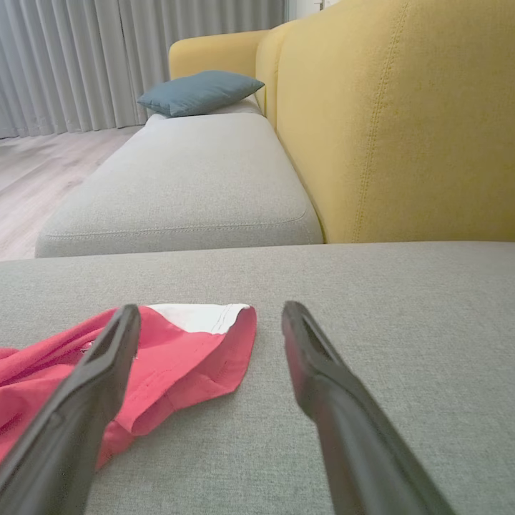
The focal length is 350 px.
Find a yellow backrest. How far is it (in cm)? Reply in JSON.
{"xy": [435, 86], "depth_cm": 43.5}
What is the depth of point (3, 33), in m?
3.176
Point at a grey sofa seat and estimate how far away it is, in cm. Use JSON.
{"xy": [197, 188], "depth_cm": 71.0}
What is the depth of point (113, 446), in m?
0.225
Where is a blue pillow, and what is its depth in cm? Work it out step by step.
Location: (187, 95)
Endpoints: (148, 107), (254, 79)
Apparent size = √((254 − 148)² + (107 − 79)²) = 110 px
Physical size ≈ 52.1 cm
Depth = focal length × physical size / apparent size = 350 × 52.1 / 110 = 165.8 cm
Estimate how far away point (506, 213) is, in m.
0.515
